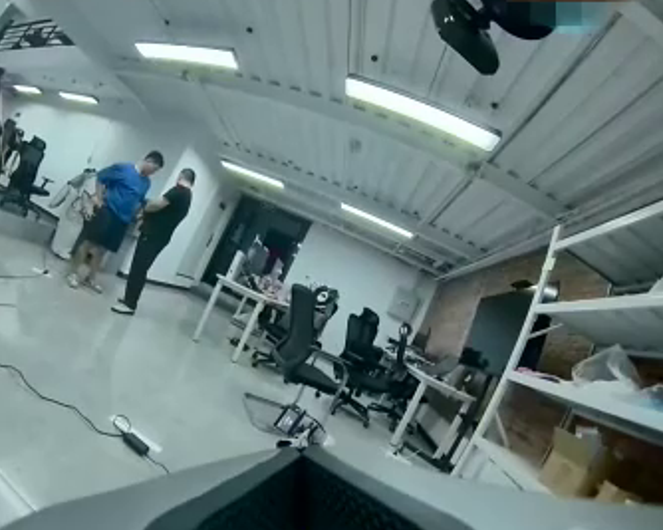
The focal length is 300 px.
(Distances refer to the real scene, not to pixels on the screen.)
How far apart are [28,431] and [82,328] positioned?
1176mm

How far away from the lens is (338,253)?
447.1cm

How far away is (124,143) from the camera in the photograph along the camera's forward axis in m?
3.705

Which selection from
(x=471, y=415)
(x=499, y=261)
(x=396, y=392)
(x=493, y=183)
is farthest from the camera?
(x=499, y=261)

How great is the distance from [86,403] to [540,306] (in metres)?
2.363

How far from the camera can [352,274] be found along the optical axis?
442.2cm

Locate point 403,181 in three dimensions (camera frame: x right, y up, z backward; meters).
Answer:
(0.909, 1.042, -3.714)

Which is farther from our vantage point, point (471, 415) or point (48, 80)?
point (48, 80)

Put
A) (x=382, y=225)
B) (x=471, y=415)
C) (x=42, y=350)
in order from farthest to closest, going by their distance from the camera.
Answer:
(x=382, y=225) → (x=471, y=415) → (x=42, y=350)

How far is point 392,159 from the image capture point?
3.395 meters

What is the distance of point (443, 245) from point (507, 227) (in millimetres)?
1000

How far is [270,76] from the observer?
9.093ft

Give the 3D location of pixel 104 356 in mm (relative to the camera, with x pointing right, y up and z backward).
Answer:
(-1363, -536, -1441)

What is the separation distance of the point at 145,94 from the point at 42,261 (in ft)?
9.398

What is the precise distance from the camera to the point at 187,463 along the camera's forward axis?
3.247 ft

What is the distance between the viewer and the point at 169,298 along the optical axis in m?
3.936

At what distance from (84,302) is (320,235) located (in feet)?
10.597

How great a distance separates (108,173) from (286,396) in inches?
105.90

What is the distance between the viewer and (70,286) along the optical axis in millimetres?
2160

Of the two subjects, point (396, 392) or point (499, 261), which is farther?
point (499, 261)

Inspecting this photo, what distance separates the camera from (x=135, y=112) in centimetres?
373.5

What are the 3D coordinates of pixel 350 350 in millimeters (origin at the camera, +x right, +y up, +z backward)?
(202, -859, -2954)

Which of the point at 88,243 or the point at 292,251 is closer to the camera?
the point at 88,243
